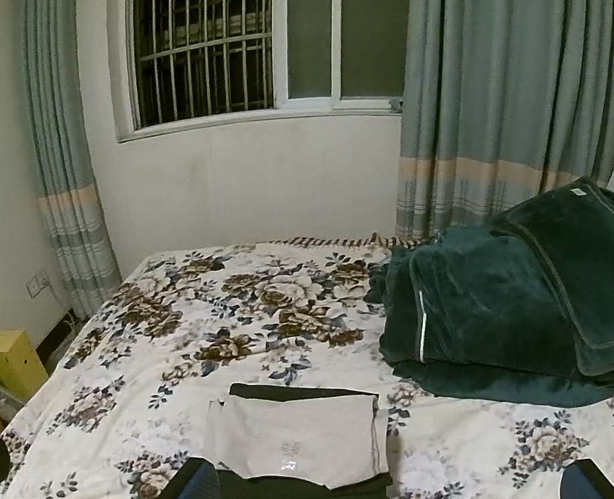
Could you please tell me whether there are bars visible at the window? Yes, there are bars visible at the window.
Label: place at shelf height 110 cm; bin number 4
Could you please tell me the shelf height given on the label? 110 cm
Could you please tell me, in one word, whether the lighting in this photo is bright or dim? Dim
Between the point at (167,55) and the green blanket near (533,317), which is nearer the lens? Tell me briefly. The green blanket near (533,317), by the look of it.
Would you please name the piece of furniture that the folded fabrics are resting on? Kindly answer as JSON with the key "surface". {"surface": "bed"}
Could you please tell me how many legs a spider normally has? Eight legs
